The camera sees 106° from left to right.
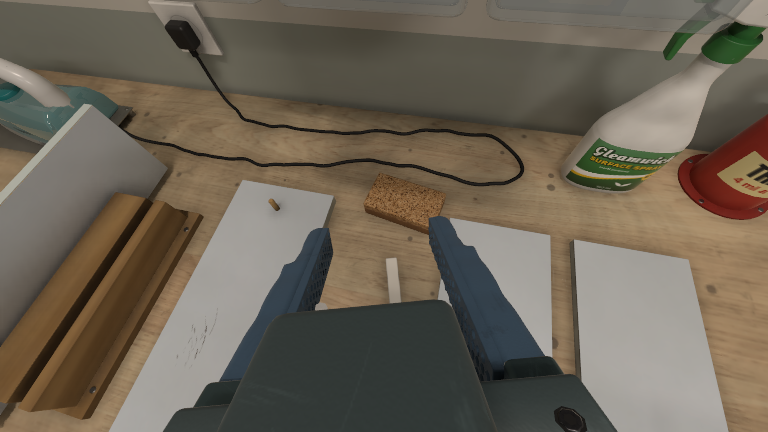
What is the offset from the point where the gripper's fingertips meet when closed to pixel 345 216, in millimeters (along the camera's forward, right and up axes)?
(290, -58, 10)

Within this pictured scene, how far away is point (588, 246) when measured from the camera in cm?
39.8

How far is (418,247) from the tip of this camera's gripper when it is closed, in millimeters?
267

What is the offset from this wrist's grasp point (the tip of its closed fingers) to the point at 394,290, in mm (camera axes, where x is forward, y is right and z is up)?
(217, 16, -87)

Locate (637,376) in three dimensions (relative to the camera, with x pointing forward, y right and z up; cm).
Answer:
(32.7, 28.4, -18.0)

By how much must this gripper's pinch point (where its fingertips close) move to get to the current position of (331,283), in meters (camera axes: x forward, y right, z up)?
(0.243, -0.072, -0.084)

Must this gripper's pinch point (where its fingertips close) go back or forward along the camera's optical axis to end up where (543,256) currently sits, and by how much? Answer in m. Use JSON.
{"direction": "forward", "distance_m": 0.228}

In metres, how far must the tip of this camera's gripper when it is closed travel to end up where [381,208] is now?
0.260

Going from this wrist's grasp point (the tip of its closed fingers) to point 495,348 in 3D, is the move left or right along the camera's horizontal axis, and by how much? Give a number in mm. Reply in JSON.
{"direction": "right", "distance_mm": 32}

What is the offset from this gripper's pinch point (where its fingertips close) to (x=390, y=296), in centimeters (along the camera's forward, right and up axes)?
(21.4, 1.1, -9.4)

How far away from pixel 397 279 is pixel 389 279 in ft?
0.035

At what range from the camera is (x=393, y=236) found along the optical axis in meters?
0.438

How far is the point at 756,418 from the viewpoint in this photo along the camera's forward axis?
0.314m

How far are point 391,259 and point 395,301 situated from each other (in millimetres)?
57

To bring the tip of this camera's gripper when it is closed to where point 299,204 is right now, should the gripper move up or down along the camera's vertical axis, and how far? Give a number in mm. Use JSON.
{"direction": "up", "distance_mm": 29}

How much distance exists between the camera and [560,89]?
440 millimetres

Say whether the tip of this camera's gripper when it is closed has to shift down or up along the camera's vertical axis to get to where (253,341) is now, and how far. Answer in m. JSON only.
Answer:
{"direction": "down", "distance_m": 0.026}

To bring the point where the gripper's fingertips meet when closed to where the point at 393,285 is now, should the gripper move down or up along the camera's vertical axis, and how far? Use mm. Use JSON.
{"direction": "down", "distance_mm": 81}

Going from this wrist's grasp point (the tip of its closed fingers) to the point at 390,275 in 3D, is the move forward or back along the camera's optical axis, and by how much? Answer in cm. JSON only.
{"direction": "forward", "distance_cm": 22.6}
